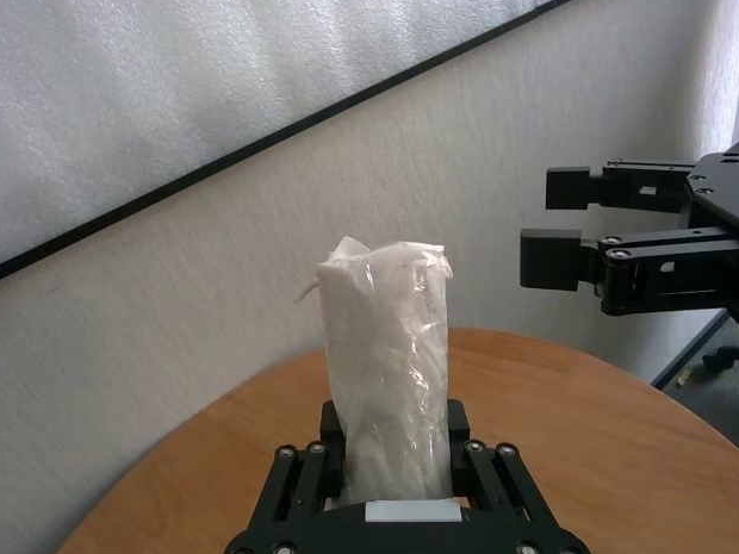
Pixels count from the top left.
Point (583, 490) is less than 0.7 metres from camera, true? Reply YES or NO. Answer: YES
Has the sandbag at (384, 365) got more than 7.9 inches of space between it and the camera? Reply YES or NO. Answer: NO
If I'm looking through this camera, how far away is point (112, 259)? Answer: It's 453 millimetres away.
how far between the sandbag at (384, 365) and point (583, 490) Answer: roughly 258 millimetres
